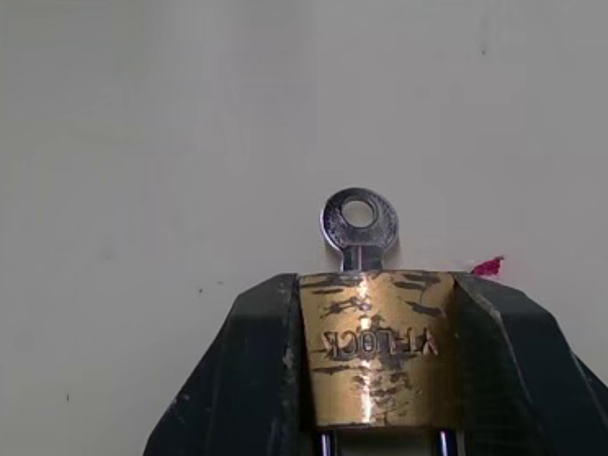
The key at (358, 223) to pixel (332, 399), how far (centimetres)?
3.5 centimetres.
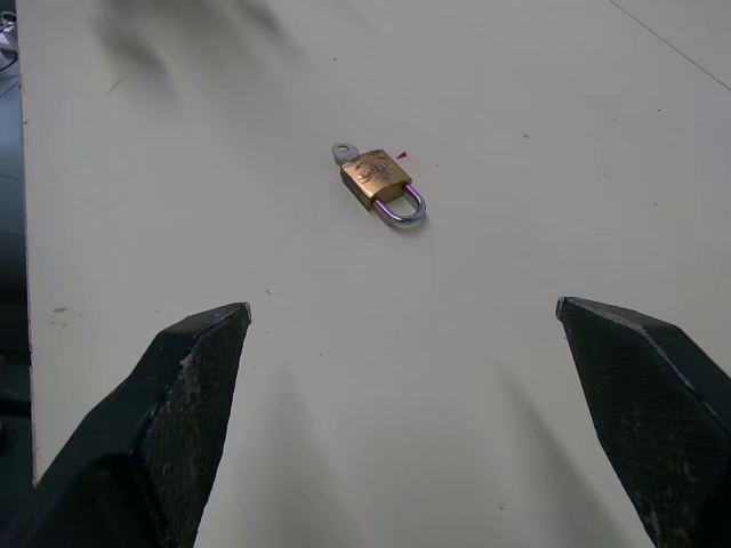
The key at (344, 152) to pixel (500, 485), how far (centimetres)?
15.6 centimetres.
